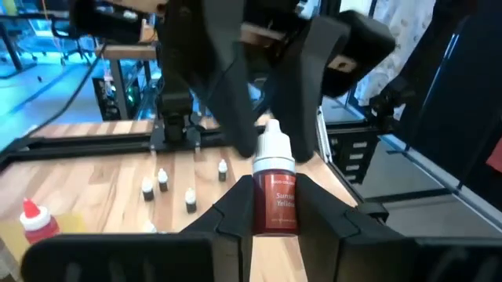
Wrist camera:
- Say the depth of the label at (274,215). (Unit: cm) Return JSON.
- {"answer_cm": 9.0}
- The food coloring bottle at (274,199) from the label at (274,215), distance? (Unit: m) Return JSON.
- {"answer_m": 0.006}
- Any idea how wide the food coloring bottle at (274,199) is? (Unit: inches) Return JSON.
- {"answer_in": 0.7}
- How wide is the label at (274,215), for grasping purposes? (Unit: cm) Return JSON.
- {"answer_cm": 1.1}
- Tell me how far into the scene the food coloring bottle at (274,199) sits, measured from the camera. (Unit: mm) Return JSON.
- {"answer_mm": 93}
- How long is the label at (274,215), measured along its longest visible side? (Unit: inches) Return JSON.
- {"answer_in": 0.8}
